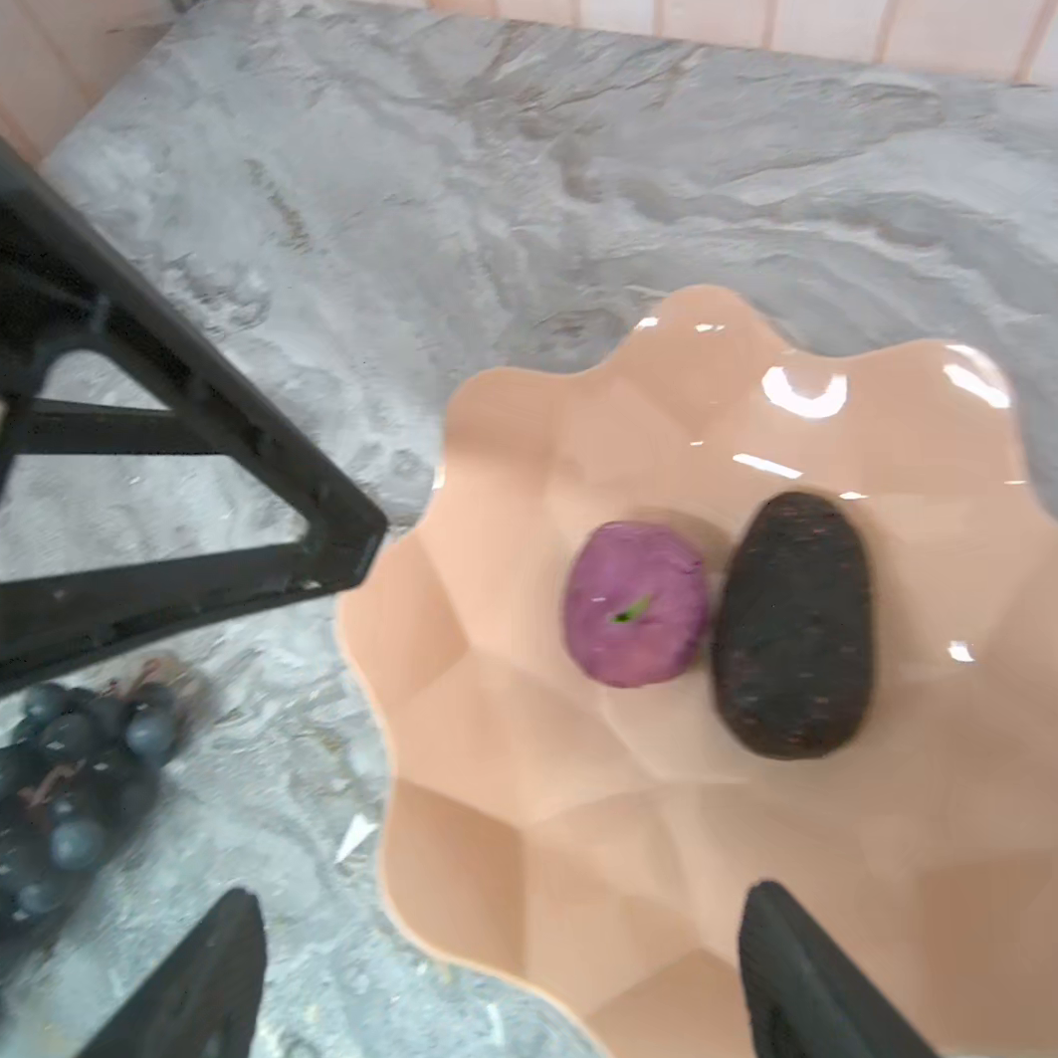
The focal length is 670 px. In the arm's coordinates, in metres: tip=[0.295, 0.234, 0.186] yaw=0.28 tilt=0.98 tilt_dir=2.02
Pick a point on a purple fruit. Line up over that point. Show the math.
Purple fruit: at (638, 579)
Spot straight below the gripper: (592, 921)
Error right in the picture ~ 0.026 m
Error up in the picture ~ 0.097 m
Picture right, in the arm's axes = (cos(yaw), sin(yaw)) = (cos(0.28), sin(0.28)) = (0.961, 0.276)
Picture up, in the arm's axes = (-sin(yaw), cos(yaw)) = (-0.276, 0.961)
Move = error right * picture right + error up * picture up = 0.026 * (0.961, 0.276) + 0.097 * (-0.276, 0.961) = (-0.002, 0.100) m
Target = tip + move = (0.295, 0.234) + (-0.002, 0.100) = (0.293, 0.334) m
Length of the move = sqrt((-0.002)**2 + 0.100**2) = 0.100 m
Lined up to begin with (within 0.02 m)? 0.100 >= 0.02, so no
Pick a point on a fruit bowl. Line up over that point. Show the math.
Fruit bowl: at (585, 828)
Spot straight below the gripper: (592, 921)
Error right in the picture ~ -0.002 m
Error up in the picture ~ 0.028 m
Picture right, in the arm's axes = (cos(yaw), sin(yaw)) = (cos(0.28), sin(0.28)) = (0.961, 0.276)
Picture up, in the arm's axes = (-sin(yaw), cos(yaw)) = (-0.276, 0.961)
Move = error right * picture right + error up * picture up = -0.002 * (0.961, 0.276) + 0.028 * (-0.276, 0.961) = (-0.010, 0.026) m
Target = tip + move = (0.295, 0.234) + (-0.010, 0.026) = (0.285, 0.260) m
Length of the move = sqrt((-0.010)**2 + 0.026**2) = 0.028 m
Lined up to begin with (within 0.02 m)? 0.028 >= 0.02, so no
